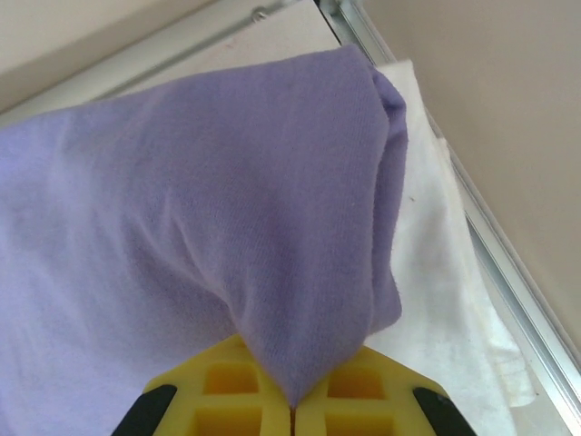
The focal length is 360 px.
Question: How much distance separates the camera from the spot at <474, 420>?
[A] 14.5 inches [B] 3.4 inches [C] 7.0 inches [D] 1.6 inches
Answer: [C]

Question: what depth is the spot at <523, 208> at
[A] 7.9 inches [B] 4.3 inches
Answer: [A]

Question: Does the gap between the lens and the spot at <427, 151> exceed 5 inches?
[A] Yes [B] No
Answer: [A]

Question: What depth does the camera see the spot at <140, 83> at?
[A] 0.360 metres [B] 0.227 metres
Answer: [B]

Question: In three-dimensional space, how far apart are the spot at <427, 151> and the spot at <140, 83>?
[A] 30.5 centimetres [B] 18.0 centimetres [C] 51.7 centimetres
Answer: [B]

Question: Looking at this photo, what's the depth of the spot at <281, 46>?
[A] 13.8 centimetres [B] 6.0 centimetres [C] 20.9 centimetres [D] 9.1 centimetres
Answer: [C]

